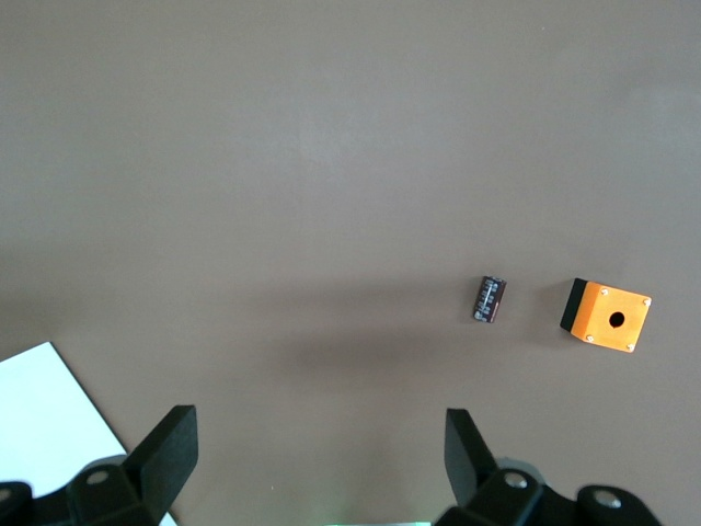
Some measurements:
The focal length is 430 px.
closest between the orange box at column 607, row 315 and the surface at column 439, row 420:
The orange box at column 607, row 315
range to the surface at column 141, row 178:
22.7 in
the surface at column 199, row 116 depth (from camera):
22.2 in
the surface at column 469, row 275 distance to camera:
23.7 in
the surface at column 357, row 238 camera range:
23.3 in
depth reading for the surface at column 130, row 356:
24.2 in
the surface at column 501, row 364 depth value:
24.5 in
